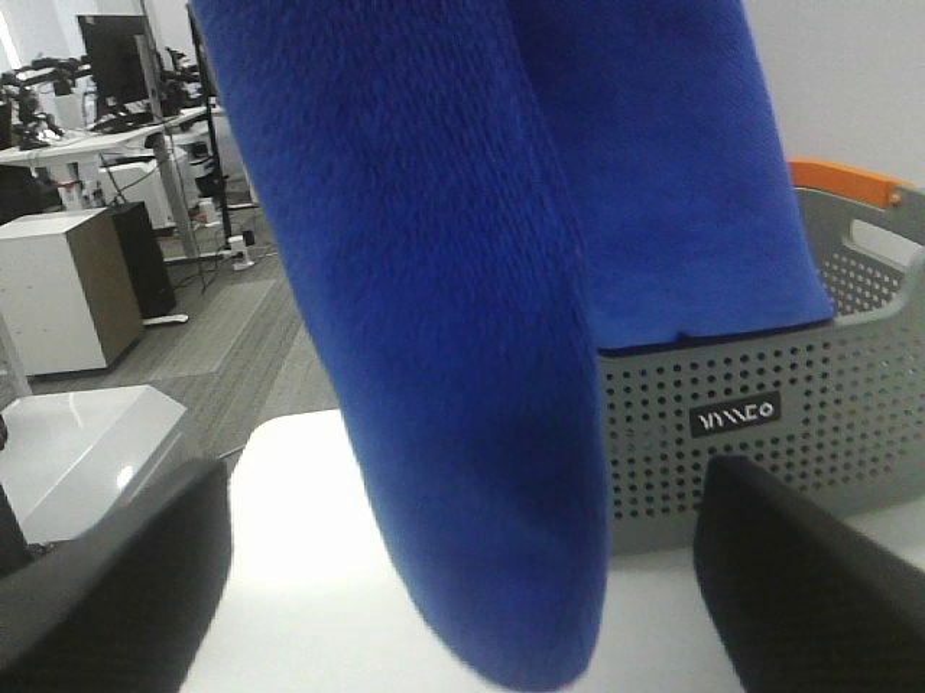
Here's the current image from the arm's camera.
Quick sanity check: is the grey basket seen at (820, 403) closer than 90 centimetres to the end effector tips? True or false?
true
